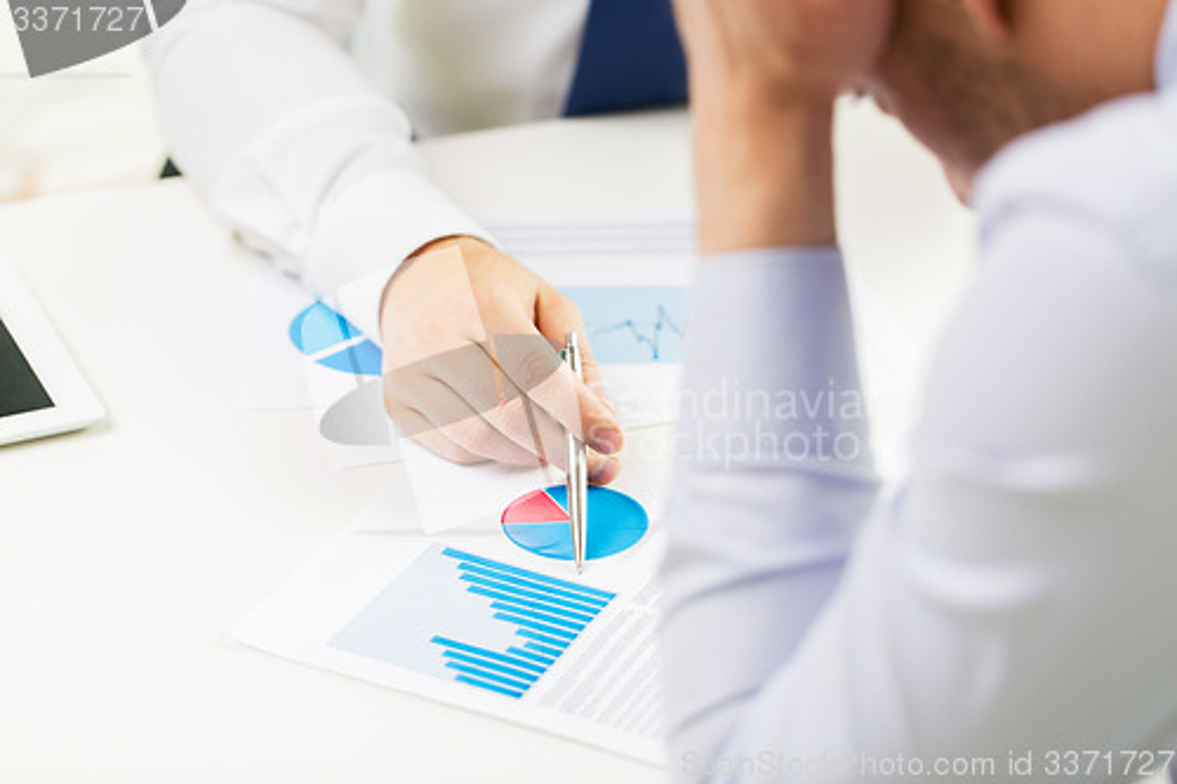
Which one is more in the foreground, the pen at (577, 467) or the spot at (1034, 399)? the spot at (1034, 399)
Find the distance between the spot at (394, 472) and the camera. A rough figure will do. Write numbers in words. one hundred two centimetres
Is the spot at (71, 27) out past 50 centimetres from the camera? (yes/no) yes
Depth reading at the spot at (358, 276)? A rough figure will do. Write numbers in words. one hundred seventeen centimetres
